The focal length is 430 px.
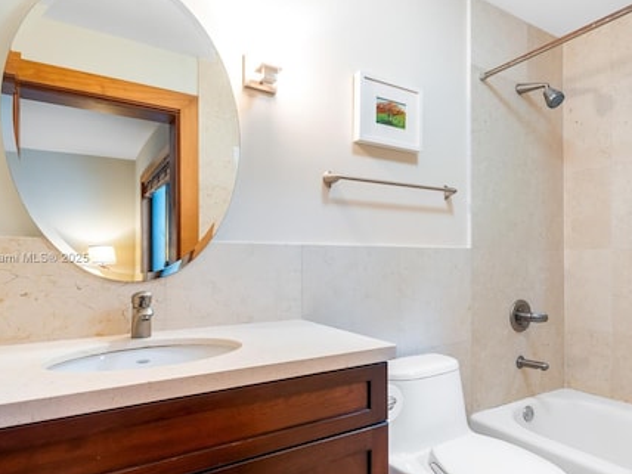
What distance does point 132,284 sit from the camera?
4.19 ft

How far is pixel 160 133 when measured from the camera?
4.47ft

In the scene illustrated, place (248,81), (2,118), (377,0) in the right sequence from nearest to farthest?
(2,118) → (248,81) → (377,0)

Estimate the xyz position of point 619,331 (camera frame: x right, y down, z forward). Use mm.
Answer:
(1521, 473, 1930)

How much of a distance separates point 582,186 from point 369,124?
133cm

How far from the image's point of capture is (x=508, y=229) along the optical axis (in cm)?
200

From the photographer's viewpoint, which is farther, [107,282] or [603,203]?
[603,203]

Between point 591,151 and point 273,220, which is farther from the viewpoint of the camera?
point 591,151

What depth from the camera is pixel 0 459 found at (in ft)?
2.26

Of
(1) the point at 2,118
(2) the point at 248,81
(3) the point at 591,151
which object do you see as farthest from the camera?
(3) the point at 591,151

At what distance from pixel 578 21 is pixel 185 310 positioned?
235 cm

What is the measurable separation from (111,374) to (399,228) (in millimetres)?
1185

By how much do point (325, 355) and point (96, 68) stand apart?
101 cm

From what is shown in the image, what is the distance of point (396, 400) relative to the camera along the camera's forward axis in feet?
4.71

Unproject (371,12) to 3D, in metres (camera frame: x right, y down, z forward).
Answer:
(0.23, -0.89, 1.72)

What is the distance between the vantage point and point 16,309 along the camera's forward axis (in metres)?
1.16

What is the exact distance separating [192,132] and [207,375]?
84cm

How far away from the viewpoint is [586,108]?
7.06ft

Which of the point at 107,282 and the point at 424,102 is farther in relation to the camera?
the point at 424,102

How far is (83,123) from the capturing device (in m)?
1.28

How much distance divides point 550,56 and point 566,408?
6.08ft

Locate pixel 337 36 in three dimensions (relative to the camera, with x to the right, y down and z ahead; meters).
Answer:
(0.09, -0.75, 1.65)

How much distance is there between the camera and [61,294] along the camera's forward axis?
120 centimetres
